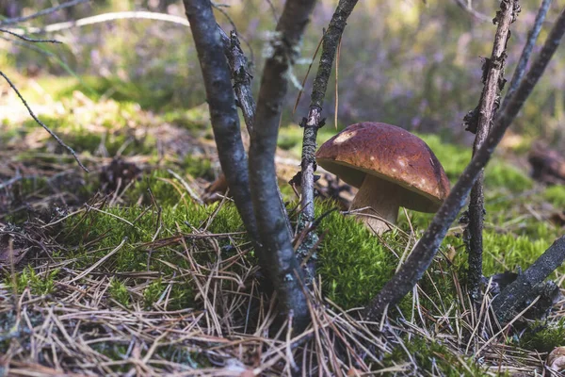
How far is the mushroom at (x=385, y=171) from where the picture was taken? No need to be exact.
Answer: 40 centimeters
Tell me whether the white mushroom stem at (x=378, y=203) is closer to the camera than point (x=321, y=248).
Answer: No
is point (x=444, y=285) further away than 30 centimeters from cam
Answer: Yes
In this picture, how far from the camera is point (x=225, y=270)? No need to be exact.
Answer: 39 centimeters
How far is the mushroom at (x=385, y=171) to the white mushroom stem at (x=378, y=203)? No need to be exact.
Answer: 6 centimeters
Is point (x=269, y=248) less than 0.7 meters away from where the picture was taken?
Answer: Yes
